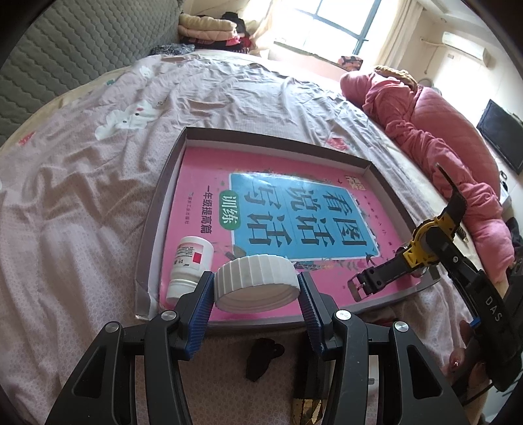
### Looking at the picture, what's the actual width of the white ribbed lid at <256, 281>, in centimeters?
4.4

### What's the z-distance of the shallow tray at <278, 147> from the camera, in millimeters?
264

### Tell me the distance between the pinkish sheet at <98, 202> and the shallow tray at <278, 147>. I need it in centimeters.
23.5

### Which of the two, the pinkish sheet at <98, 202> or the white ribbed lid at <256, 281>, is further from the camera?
pinkish sheet

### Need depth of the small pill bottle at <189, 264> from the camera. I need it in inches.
4.8

